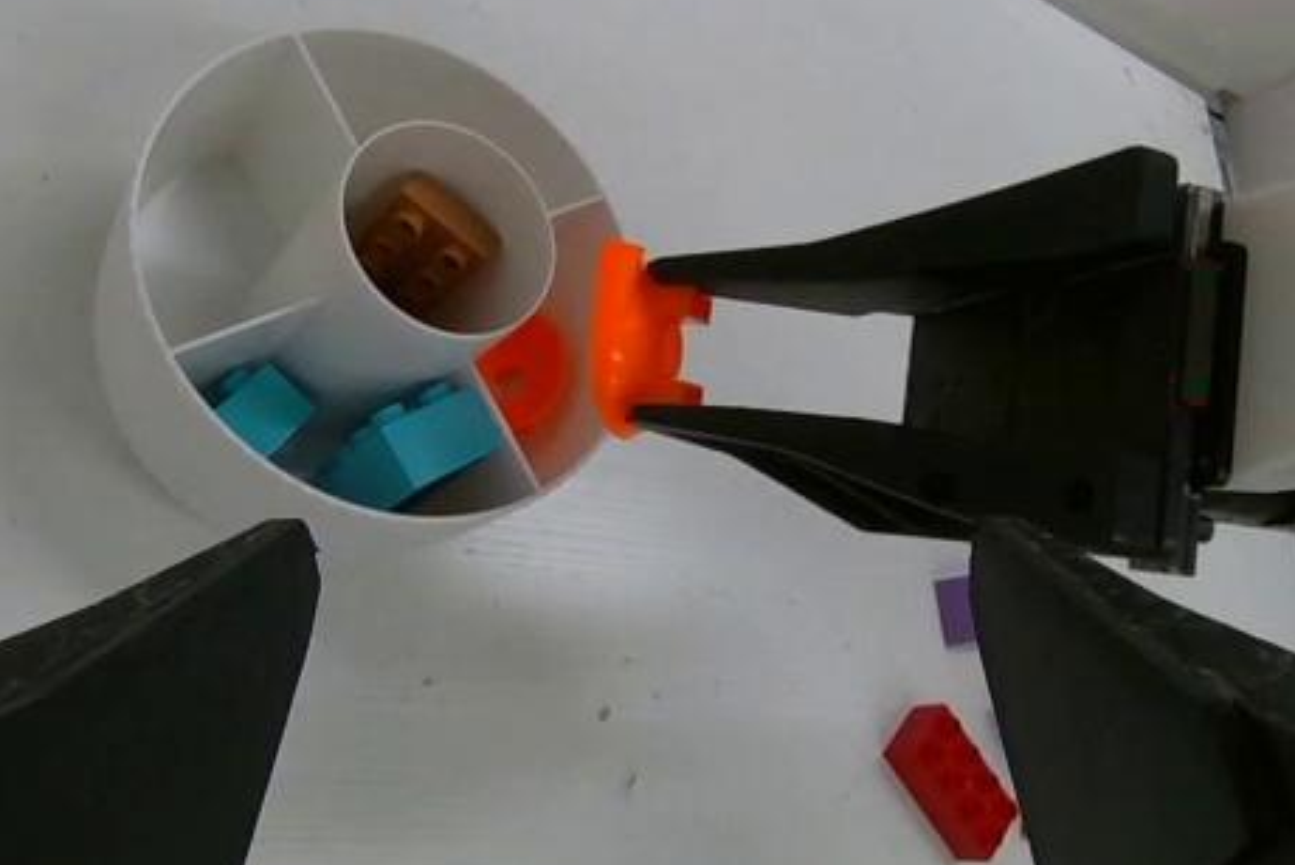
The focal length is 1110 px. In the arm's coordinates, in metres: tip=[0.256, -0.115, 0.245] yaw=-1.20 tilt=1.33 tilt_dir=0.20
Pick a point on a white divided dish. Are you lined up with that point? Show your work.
White divided dish: at (229, 271)
Spot straight below the gripper: (206, 723)
Error right in the picture ≈ -0.018 m, ignoring height (the point only appears right of the landing spot because of the viewpoint)
Error up in the picture ≈ 0.139 m
Picture right, in the arm's axes = (cos(yaw), sin(yaw)) = (cos(-1.20), sin(-1.20)) = (0.362, -0.932)
Picture up, in the arm's axes = (-sin(yaw), cos(yaw)) = (0.932, 0.362)
Move = error right × picture right + error up × picture up = -0.018 × (0.362, -0.932) + 0.139 × (0.932, 0.362) = (0.123, 0.067) m
Goal = tip + move = (0.256, -0.115) + (0.123, 0.067) = (0.379, -0.048) m
Distance to move = √(0.123² + 0.067²) = 0.140 m
Lined up (within 0.02 m)? 0.140 ≥ 0.02, so no
